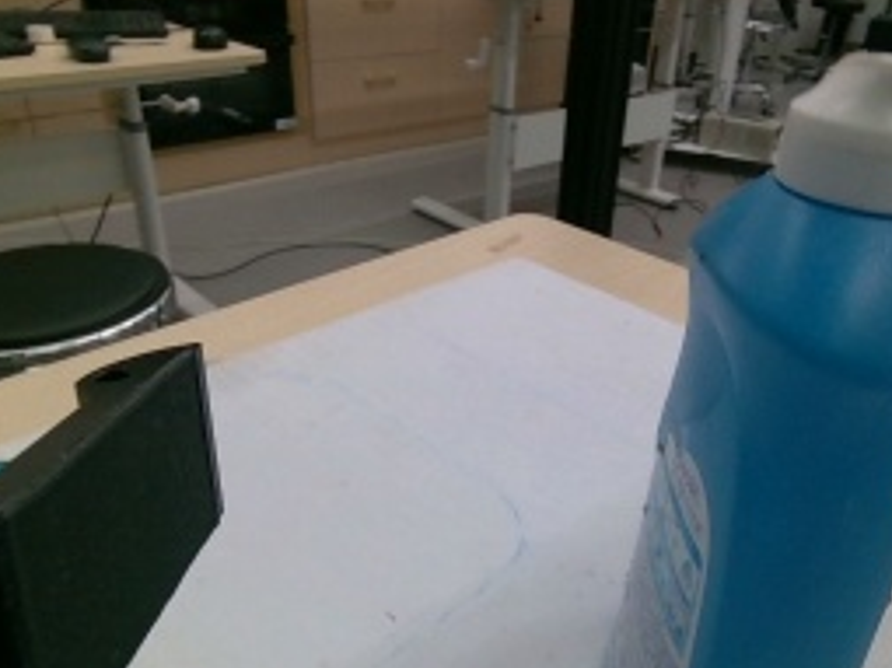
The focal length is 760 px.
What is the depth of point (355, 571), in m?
0.279
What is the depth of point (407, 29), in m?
2.341
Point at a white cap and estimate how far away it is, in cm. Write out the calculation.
Position in the image: (883, 131)
Endpoints: (873, 212), (889, 55)
Size in pixels = sqrt((889 - 873)^2 + (212 - 55)^2) = 158 px
Physical size ≈ 2.6 cm
Distance = focal length * physical size / size in pixels = 760 * 2.6 / 158 = 12.5 cm
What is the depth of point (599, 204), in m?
1.245
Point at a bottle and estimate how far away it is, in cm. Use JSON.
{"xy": [834, 264], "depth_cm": 13.2}
